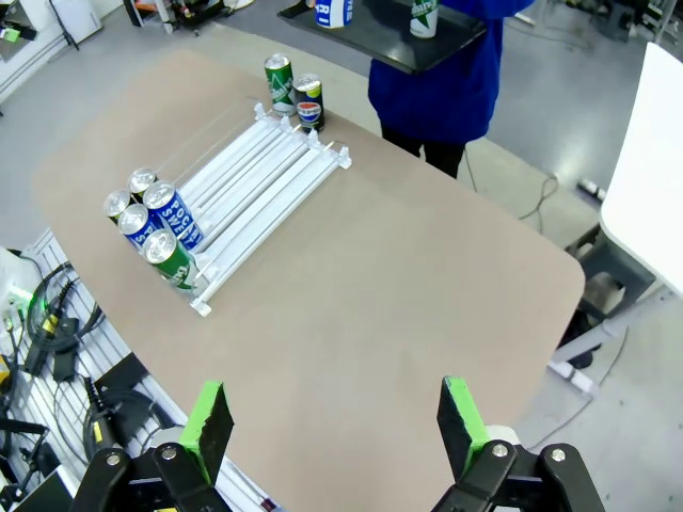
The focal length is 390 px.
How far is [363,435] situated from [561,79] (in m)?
2.72

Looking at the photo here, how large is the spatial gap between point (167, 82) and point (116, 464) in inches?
40.86

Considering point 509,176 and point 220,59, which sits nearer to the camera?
point 509,176

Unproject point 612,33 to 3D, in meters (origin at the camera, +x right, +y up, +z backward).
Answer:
(2.515, 2.163, -2.508)

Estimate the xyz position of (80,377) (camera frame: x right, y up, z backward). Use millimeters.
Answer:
(-578, -247, -697)

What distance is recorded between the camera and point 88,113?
7.247ft

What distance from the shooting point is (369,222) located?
65.0cm

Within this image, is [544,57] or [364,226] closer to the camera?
[364,226]

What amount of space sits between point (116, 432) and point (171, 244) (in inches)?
17.70

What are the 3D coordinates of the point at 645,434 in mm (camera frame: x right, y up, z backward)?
(1335, -746, -1214)

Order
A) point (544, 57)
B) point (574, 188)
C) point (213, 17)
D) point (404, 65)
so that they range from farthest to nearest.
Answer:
point (213, 17) > point (544, 57) > point (574, 188) > point (404, 65)

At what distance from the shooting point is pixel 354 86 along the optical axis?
2107 millimetres

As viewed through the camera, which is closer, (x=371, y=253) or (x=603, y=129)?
(x=371, y=253)

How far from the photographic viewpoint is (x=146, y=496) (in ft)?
0.29

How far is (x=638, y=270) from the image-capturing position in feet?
3.56

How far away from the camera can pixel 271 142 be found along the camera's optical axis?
733 mm

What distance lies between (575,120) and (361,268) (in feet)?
7.18

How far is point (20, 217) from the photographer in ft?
6.09

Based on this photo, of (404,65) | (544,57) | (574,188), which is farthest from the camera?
(544,57)

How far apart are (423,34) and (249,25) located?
254.6cm

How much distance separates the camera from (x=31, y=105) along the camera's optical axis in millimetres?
2409

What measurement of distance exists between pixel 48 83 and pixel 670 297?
4.30 meters

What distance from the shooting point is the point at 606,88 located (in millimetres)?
2164
